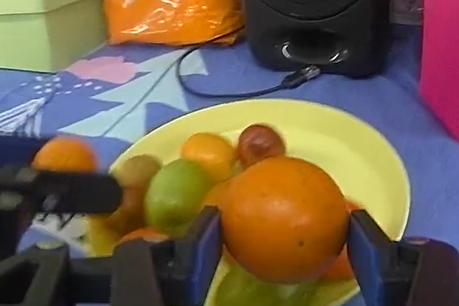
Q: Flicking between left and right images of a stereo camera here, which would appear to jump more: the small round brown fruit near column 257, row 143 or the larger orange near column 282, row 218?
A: The larger orange.
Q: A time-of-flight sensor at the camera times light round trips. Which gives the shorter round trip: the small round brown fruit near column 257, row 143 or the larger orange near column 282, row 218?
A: The larger orange.
